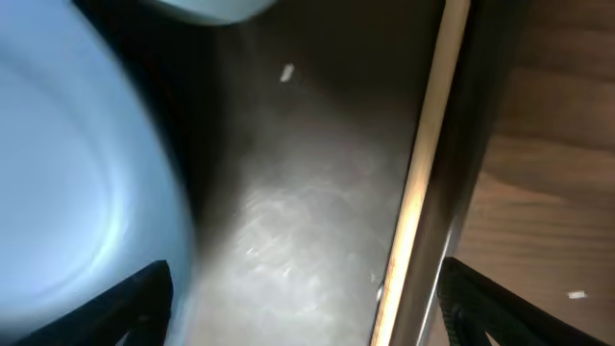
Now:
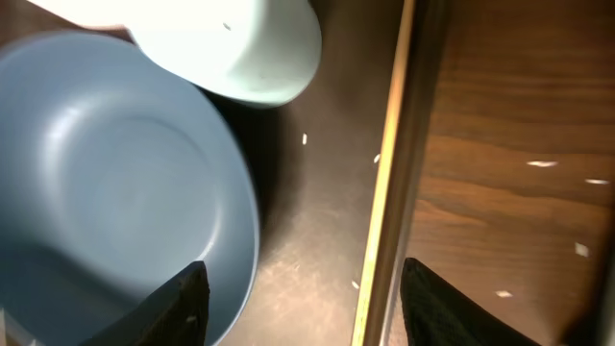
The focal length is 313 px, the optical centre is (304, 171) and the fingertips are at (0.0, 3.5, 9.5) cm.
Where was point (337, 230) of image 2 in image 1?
[345, 219]
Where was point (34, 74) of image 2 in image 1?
out of view
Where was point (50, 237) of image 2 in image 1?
out of view
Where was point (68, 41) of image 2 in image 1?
out of view
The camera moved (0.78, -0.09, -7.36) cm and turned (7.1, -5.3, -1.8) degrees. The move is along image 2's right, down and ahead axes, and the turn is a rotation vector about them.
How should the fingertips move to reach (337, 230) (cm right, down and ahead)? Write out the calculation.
In image 1: (345, 219)
Lens distortion: small
Corrected for the turn = (345, 219) rotated by (-7.1, 5.3, 1.8) degrees = (374, 263)
Shift in x = 374 - 337 = 37 px
Pixels from centre = 374 - 304 = 70 px
Depth = (focal length · move right - pixels from centre · move ahead) / shift = (313 · 0.78 - 70 · (-7.36)) / 37 = (244.14 - (-515.2)) / 37 = 759.34 / 37 = 20.5 cm
Right of the camera = (x - centre x) · depth / focal length = (337 - 304) · 20.5 / 313 = 2.2 cm
Down from the camera = (y - centre y) · depth / focal length = (230 - 171) · 20.5 / 313 = 3.9 cm
Offset = (right, down, depth) - fingertips = (2.2, 3.9, 20.5) - (0.0, 3.5, 9.5) = (2.2, 0.4, 11.0) cm
Between the fingers? no
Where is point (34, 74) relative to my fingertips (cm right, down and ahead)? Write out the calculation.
In image 1: out of view, so can't triangulate
Estimated depth ≈ 18.2 cm
Right of the camera ≈ -15.9 cm
Down from the camera ≈ -5.7 cm
Offset = (right, down, depth) - fingertips = (-15.9, -5.7, 18.2) - (0.0, 3.5, 9.5) = (-15.9, -9.2, 8.7) cm
Between the fingers? no
